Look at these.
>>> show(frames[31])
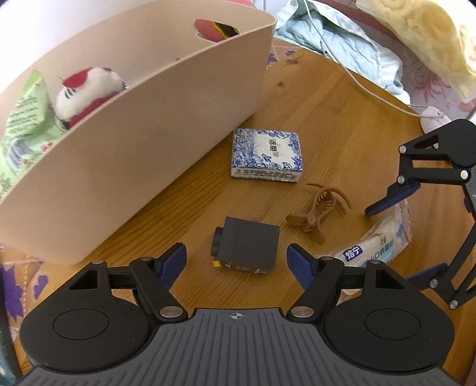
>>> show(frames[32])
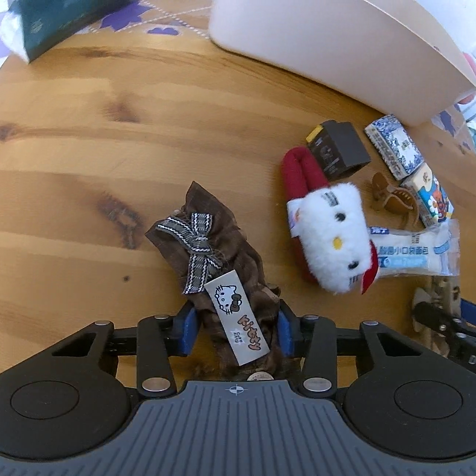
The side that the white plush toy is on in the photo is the right.
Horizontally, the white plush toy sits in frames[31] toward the left.
